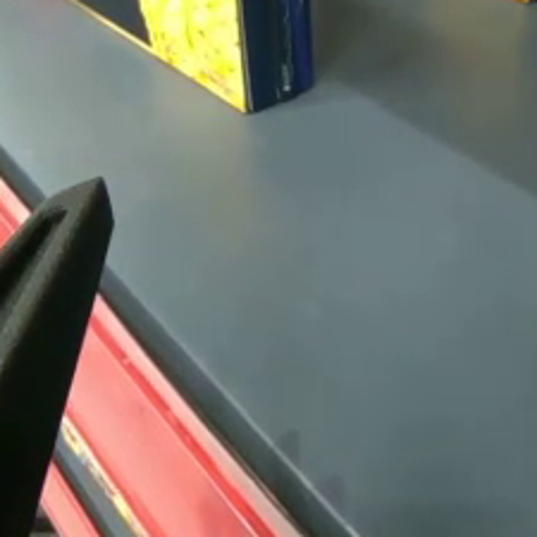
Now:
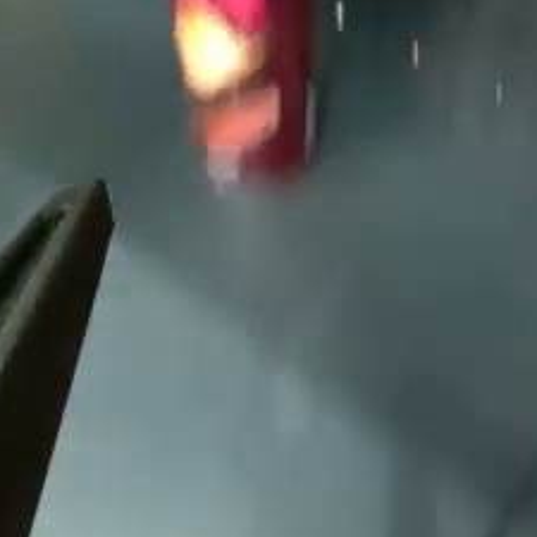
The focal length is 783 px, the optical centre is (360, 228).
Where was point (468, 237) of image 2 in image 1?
out of view
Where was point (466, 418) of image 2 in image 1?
out of view
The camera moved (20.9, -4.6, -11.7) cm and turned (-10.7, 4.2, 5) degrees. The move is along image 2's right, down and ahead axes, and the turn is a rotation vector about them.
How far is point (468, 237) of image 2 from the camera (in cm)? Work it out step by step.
Match in image 1: out of view, so can't triangulate
Depth ≈ 39.9 cm
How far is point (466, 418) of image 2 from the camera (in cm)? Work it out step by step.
Match in image 1: out of view, so can't triangulate
Depth ≈ 34.1 cm
